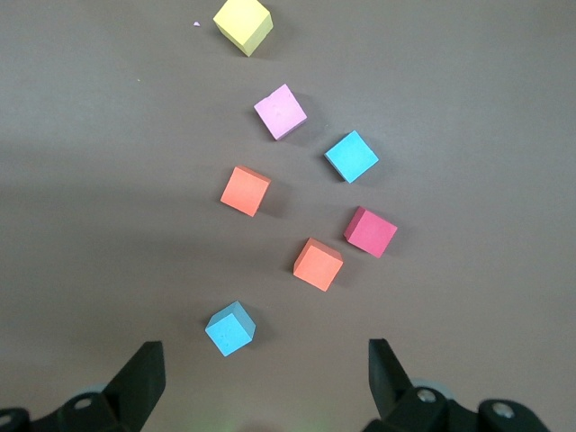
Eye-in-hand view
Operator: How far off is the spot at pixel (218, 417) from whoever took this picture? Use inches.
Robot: ~27.4 inches.
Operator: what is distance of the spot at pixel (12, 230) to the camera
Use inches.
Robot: ~25.4 inches.
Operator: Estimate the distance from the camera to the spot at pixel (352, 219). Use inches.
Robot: ~24.2 inches.
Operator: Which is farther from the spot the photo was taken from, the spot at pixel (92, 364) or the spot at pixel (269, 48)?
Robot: The spot at pixel (92, 364).
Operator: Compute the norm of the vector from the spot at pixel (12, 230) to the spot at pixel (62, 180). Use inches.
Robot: ~5.6 inches.
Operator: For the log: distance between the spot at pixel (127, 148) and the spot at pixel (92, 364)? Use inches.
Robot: ~17.1 inches.
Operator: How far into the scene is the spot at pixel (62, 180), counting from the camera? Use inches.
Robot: ~24.6 inches.
